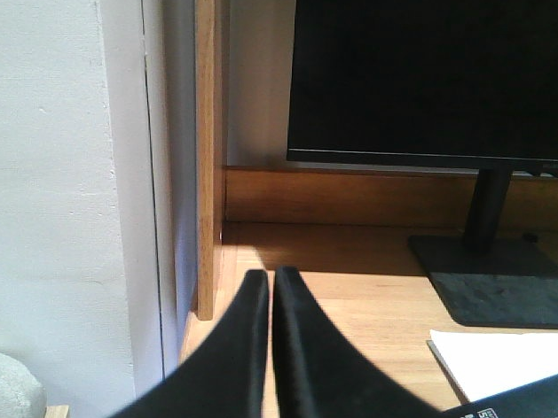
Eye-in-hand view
Less than 20 cm from the camera: is that where the spot at <74, 60> is?
no
Find the distance between the spot at <324, 298> and the camera. (Unit: centimetres) Leave out the unit.
49.3
Distance between the spot at <74, 60> and the spot at <324, 298> please
(Unit: centimetres) Leave out the unit.
33.7
Depth estimate for the spot at <432, 10>, please. (Unit: centimetres) Leave out the unit.
38.5
How far is it from the spot at <432, 10> over to the spot at <90, 365> (centimetres)? Leave out the unit.
46.6
checking depth order, the spot at <167, 312> or the spot at <369, 20> nearer the camera?
spot at <369, 20>
